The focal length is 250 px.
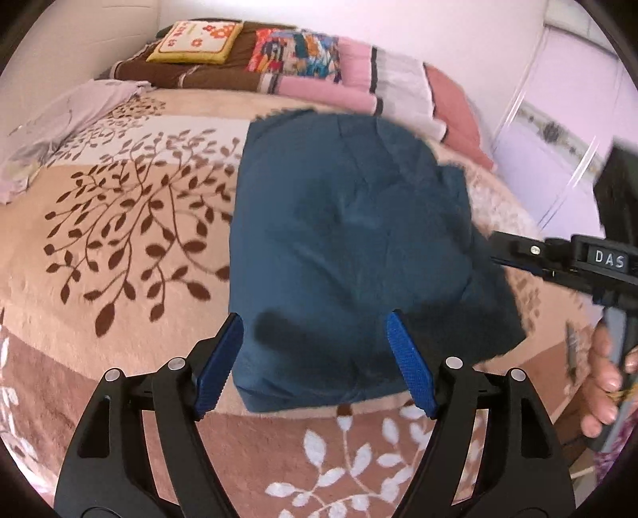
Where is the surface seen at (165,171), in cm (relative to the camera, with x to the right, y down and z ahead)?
(-23.3, -13.0, 31.1)

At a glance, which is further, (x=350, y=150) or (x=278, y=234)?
(x=350, y=150)

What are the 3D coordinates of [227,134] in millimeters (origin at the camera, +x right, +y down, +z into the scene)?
(-181, -251, 438)

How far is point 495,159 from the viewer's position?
1531 millimetres

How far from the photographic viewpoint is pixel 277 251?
151 millimetres

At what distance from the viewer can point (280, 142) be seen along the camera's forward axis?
216mm

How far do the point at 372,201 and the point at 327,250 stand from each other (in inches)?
2.14

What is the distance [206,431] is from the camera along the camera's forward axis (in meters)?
0.14

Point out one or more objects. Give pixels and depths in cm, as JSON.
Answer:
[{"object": "blue garment", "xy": [342, 238], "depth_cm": 15.4}, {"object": "bedspread", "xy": [119, 222], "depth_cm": 23.0}]

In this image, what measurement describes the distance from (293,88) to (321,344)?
868 millimetres

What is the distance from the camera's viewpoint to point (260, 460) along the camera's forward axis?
136 mm

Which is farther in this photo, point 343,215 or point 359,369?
point 343,215

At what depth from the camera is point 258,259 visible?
0.503ft

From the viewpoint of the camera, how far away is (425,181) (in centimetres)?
20.1

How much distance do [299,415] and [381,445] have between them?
3.24 inches

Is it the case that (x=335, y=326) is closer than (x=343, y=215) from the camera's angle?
Yes

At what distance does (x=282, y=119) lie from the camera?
262mm

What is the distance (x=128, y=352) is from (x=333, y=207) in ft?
0.70
